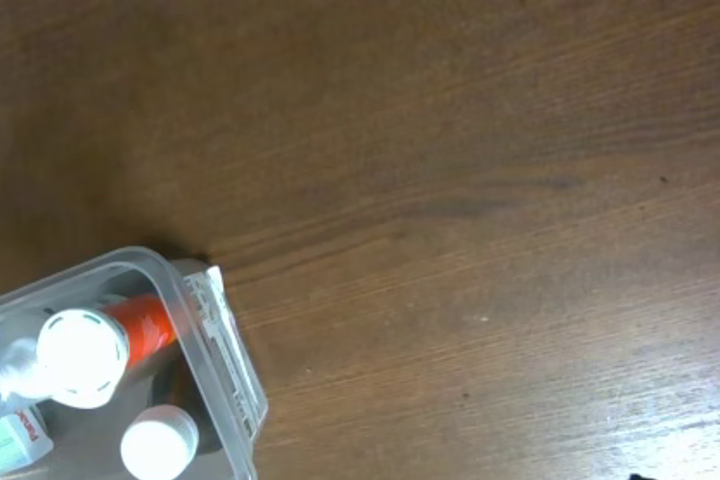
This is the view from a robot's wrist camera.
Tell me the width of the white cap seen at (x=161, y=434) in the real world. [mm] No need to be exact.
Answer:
34
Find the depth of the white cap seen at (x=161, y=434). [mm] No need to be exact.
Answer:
239
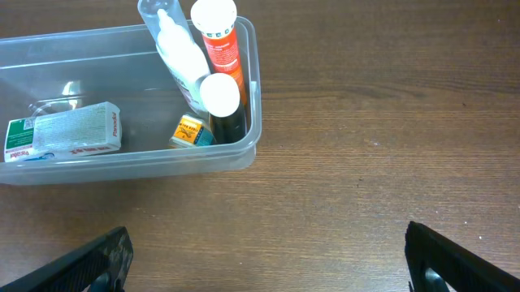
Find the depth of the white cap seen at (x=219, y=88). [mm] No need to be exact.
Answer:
206
